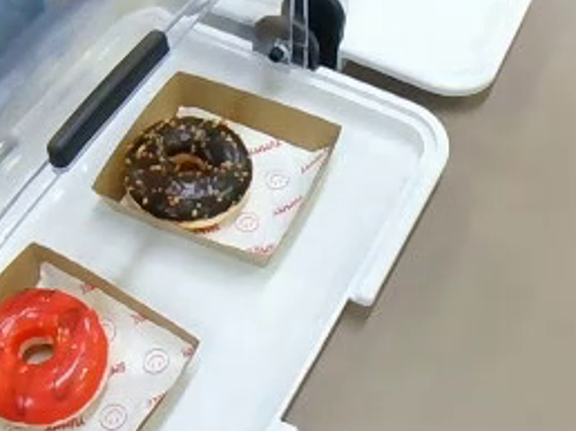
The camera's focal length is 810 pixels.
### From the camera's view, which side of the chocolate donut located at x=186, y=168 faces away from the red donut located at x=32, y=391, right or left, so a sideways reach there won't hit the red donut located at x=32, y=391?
Right.

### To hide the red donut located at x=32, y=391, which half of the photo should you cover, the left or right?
Left.

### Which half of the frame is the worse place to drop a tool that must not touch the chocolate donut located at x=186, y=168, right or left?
Left.

